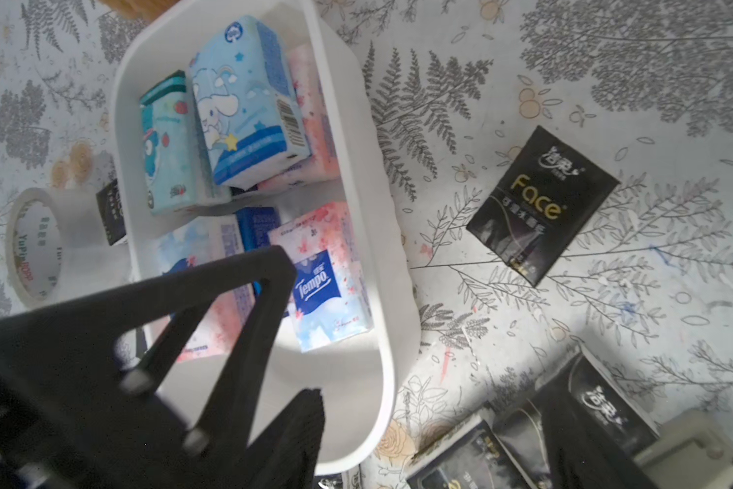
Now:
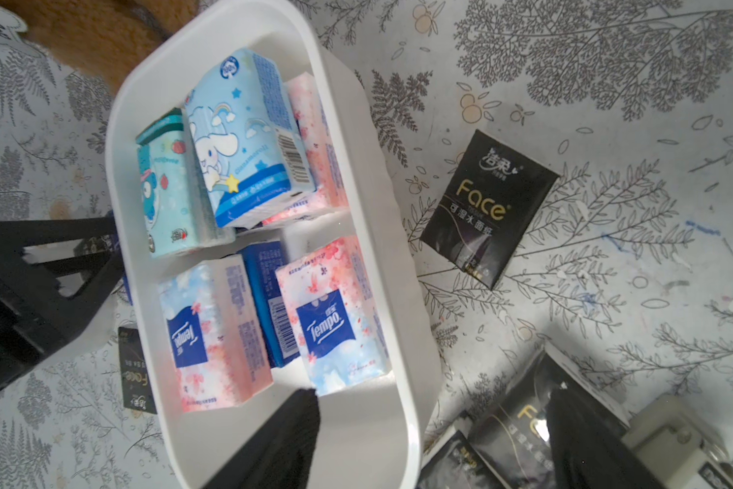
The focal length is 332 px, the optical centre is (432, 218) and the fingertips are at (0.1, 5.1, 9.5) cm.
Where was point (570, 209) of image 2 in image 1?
[620, 217]
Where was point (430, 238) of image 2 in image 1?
[476, 228]
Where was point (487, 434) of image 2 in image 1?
[513, 427]
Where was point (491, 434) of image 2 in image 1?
[517, 427]
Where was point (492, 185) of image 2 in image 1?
[550, 183]
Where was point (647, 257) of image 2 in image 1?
[693, 274]
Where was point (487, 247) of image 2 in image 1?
[536, 244]
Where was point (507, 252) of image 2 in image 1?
[556, 252]
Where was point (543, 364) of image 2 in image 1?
[580, 366]
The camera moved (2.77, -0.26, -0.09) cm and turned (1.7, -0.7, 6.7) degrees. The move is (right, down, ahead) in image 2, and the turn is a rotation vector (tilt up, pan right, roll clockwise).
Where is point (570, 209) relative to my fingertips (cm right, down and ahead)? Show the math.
Same point in image 1: (620, 217)
Lens distortion: small
With the camera's turn undone = (620, 217) rotated by (-1.7, 0.7, -6.7) degrees = (624, 205)
Shift in x = 624 - 570 = 54 px
Pixels from centre = 624 - 432 = 192 px
Depth = (focal length × move right - pixels from centre × move ahead) / shift = (332 × 2.77 - 192 × (-0.09)) / 54 = (919.64 - (-17.28)) / 54 = 936.92 / 54 = 17.4 cm
Right of the camera = (x - centre x) × depth / focal length = (570 - 432) × 17.4 / 332 = 7.2 cm
Down from the camera = (y - centre y) × depth / focal length = (209 - 218) × 17.4 / 332 = -0.5 cm
Offset = (right, down, depth) - fingertips = (7.2, -0.5, 17.4) - (0.1, 5.1, 9.5) = (7.1, -5.6, 7.9) cm
If I closed now, would that point be between the fingertips? no
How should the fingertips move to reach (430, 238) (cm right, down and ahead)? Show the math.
Same point in image 1: (476, 228)
Lens distortion: small
With the camera's turn undone = (476, 228) rotated by (-1.7, 0.7, -6.7) degrees = (482, 232)
Shift in x = 482 - 430 = 52 px
Pixels from centre = 482 - 432 = 50 px
Depth = (focal length × move right - pixels from centre × move ahead) / shift = (332 × 2.77 - 50 × (-0.09)) / 52 = (919.64 - (-4.5)) / 52 = 924.14 / 52 = 17.8 cm
Right of the camera = (x - centre x) × depth / focal length = (430 - 432) × 17.8 / 332 = -0.1 cm
Down from the camera = (y - centre y) × depth / focal length = (238 - 218) × 17.8 / 332 = 1.1 cm
Offset = (right, down, depth) - fingertips = (-0.1, 1.1, 17.8) - (0.1, 5.1, 9.5) = (-0.2, -4.0, 8.3) cm
If I closed now, would that point be between the fingertips? no
